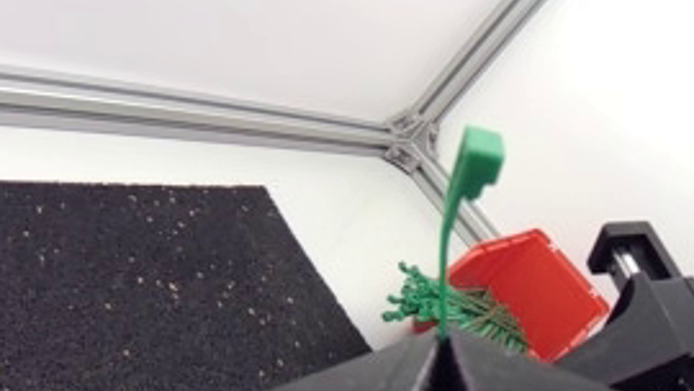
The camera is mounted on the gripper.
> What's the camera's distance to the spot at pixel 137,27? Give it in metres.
0.535
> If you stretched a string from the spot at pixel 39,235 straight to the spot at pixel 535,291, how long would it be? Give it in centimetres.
57.9
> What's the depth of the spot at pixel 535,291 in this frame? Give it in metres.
0.714
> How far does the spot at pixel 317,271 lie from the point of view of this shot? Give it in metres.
0.579
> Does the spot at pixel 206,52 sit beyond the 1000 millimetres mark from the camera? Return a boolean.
False
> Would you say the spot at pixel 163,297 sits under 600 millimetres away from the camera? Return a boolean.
True
